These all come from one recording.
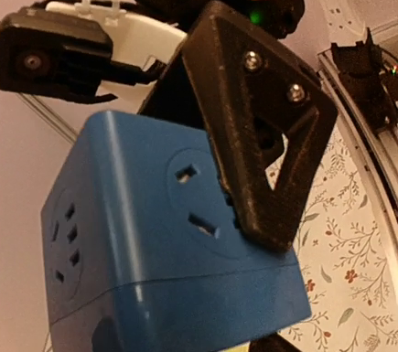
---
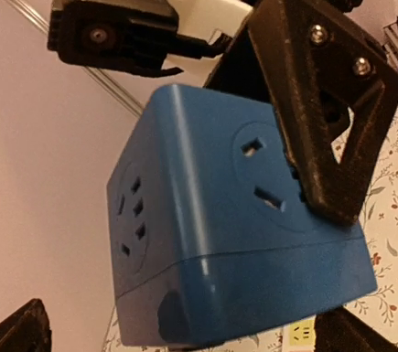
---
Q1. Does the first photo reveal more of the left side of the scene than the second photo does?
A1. no

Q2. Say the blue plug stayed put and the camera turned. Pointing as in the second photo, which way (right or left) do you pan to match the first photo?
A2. right

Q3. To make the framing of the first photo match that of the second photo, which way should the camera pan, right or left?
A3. left

